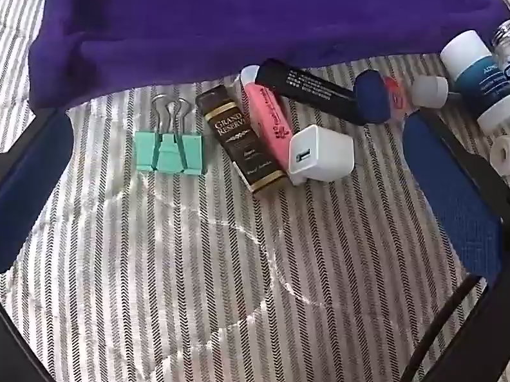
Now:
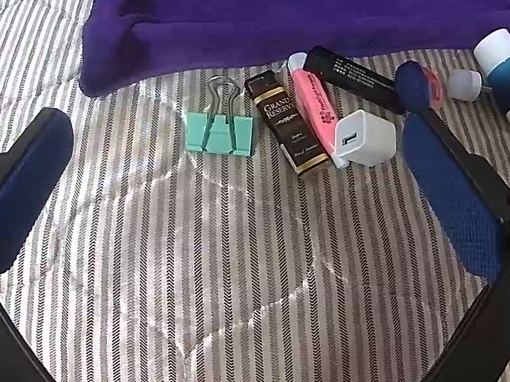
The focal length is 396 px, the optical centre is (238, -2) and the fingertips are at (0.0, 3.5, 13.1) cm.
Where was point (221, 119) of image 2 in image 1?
[169, 138]
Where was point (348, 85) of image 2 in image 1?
[303, 98]
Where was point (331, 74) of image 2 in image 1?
[285, 88]
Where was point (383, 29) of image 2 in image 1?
[344, 36]
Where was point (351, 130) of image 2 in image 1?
[305, 146]
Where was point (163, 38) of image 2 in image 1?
[111, 56]
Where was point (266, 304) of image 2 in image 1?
[224, 326]
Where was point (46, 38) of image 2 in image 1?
[1, 59]
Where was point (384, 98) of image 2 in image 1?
[342, 110]
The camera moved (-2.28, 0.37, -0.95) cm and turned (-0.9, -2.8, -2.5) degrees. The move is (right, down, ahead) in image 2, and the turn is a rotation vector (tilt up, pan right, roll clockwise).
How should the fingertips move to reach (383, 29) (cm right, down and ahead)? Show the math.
In image 1: (344, 36)
Lens distortion: too large to triangulate
Depth by eye ~ 26.6 cm
Right of the camera ~ 10.2 cm
Down from the camera ~ 2.2 cm
From the fingertips = (right, down, depth) - fingertips = (10.2, 2.2, 26.6) - (0.0, 3.5, 13.1) = (10.2, -1.3, 13.5) cm
Would the fingertips close on that exact spot? no
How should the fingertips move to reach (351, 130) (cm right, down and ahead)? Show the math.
In image 1: (305, 146)
Lens distortion: too large to triangulate
Depth by eye ~ 22.1 cm
Right of the camera ~ 6.8 cm
Down from the camera ~ 7.9 cm
From the fingertips = (right, down, depth) - fingertips = (6.8, 7.9, 22.1) - (0.0, 3.5, 13.1) = (6.8, 4.4, 9.0) cm
Would the fingertips close on that exact spot? no
